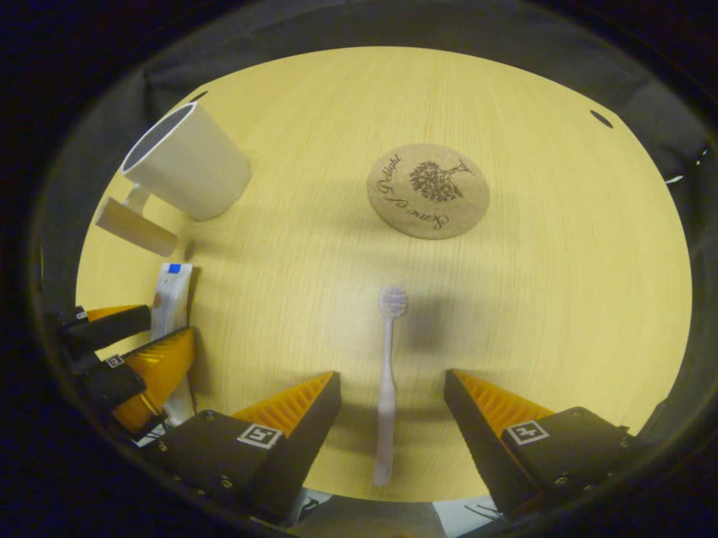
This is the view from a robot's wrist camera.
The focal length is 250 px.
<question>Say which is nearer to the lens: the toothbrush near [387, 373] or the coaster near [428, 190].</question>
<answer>The toothbrush sits closer.</answer>
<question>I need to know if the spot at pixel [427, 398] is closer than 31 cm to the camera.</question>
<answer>yes</answer>
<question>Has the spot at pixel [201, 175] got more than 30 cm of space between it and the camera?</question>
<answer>no</answer>
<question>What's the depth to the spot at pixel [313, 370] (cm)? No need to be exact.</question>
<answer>Its depth is about 17 cm.</answer>
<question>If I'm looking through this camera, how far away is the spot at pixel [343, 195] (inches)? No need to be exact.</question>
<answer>Estimated at 8 in.</answer>
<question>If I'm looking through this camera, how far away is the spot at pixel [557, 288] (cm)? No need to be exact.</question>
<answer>15 cm or so.</answer>
